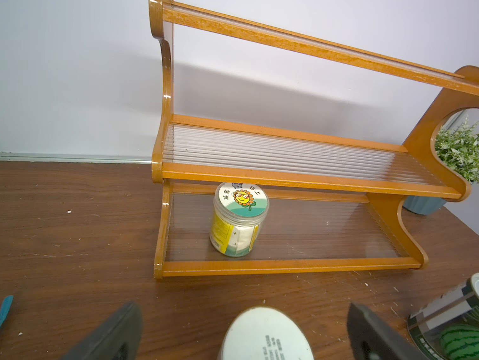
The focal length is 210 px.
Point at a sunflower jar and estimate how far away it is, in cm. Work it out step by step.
Pixel: (239, 200)
Edges: (213, 217), (262, 222)
Size in pixels = √((262 - 213)² + (222 - 217)²) = 49 px
Real size ≈ 7.3 cm
Distance = focal length × real size / size in pixels = 210 × 7.3 / 49 = 31.3 cm
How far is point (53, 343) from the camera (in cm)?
24.3
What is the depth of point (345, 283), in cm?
36.9
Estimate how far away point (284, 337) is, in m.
0.20
